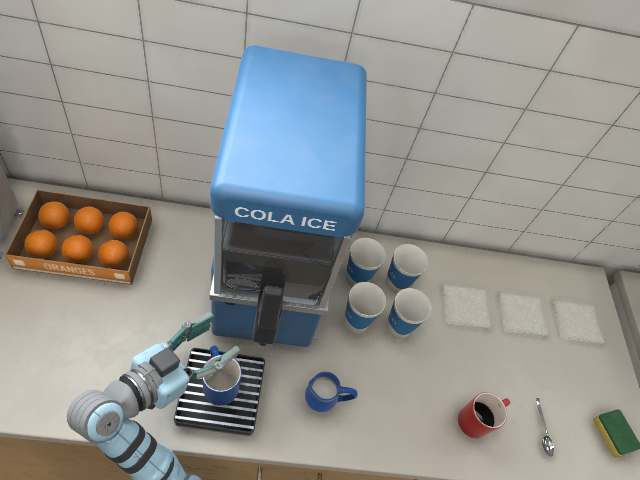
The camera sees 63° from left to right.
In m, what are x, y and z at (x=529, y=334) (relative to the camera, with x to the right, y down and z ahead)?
(0.556, 0.251, 1.387)

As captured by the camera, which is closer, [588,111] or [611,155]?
[588,111]

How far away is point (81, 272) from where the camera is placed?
4.079 ft

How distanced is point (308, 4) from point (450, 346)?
0.869 meters

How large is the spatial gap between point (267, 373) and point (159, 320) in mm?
286

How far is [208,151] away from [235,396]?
580 mm

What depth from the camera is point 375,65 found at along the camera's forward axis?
104.7 cm

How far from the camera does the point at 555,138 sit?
117.4 centimetres

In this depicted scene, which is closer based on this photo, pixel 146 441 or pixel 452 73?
pixel 146 441

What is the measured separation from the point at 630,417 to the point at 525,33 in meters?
0.969

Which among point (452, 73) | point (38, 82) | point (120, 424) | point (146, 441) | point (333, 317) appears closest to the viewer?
point (120, 424)

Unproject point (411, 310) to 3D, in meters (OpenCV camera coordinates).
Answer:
(0.230, 0.177, 1.312)

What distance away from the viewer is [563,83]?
41.53 inches

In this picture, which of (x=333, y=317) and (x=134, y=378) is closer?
(x=134, y=378)

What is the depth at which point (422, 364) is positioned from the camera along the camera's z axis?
4.219ft

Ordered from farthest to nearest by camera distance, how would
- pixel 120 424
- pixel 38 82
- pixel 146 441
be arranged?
pixel 38 82
pixel 146 441
pixel 120 424

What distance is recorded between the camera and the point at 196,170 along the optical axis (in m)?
1.334

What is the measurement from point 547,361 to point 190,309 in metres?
0.917

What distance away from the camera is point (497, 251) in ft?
5.087

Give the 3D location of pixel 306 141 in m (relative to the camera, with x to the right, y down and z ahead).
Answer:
(-0.020, -0.147, 0.780)

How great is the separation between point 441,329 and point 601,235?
53.6 cm

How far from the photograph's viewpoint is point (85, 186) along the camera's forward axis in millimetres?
1413

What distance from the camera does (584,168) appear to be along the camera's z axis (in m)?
1.244
